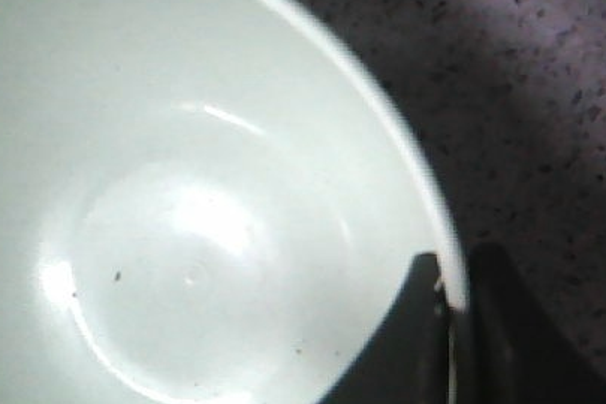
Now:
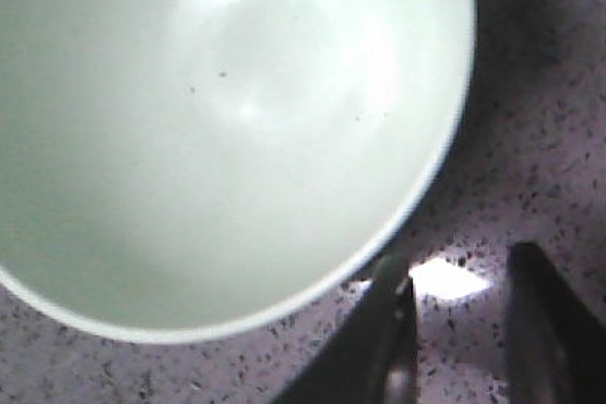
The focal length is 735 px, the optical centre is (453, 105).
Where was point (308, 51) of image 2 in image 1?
[245, 266]
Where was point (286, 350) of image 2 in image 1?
out of view
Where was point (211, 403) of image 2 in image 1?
out of view
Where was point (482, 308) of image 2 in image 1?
out of view
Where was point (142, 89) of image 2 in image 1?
[25, 322]
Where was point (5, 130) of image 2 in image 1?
out of view
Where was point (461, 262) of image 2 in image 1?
out of view
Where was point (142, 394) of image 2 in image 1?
out of view
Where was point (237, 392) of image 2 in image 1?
out of view
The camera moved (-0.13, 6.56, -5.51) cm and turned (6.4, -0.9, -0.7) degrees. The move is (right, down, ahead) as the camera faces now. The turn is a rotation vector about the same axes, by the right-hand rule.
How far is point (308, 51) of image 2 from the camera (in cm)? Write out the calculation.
Same point in image 1: (245, 266)
Lens distortion: small
Without the rotation = (245, 266) rotated by (-6.4, 0.9, 0.7) degrees = (249, 351)
Disparity in y = 351 - 51 = 300 px
Pixels from centre = 351 - 105 = 246 px
Depth = (focal length * move down - pixels from centre * move ahead) / disparity = (735 * 6.56 - 246 * (-5.51)) / 300 = (4821.6 - (-1355.46)) / 300 = 6177.06 / 300 = 20.6 cm
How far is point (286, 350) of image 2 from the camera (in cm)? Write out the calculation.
Same point in image 1: out of view, so can't triangulate
Depth by eye ~ 20.4 cm
